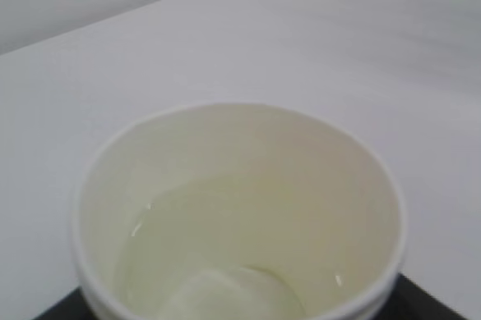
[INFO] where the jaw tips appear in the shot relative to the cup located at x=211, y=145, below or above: below
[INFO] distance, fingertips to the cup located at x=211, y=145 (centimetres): 4.5
